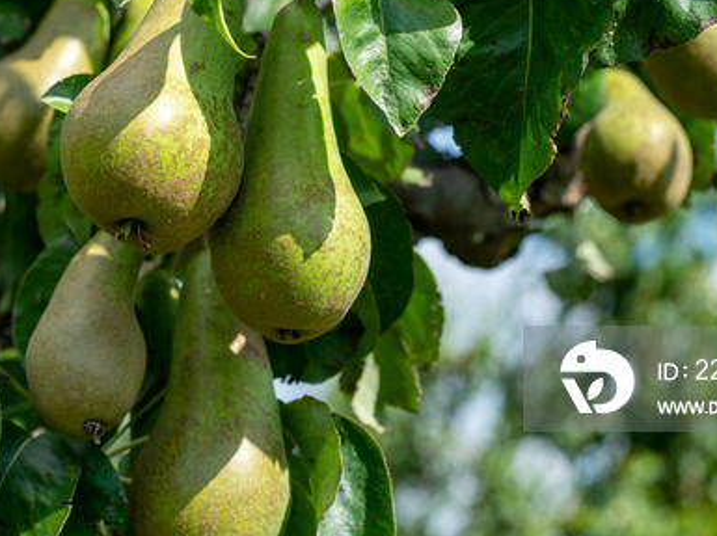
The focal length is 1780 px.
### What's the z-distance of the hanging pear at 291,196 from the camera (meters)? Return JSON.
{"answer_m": 0.604}

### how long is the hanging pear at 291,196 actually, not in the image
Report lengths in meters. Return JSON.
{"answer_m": 0.116}

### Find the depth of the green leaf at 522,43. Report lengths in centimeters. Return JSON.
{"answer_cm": 65.0}

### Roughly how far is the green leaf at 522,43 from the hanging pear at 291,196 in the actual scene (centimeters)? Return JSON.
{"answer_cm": 11.1}

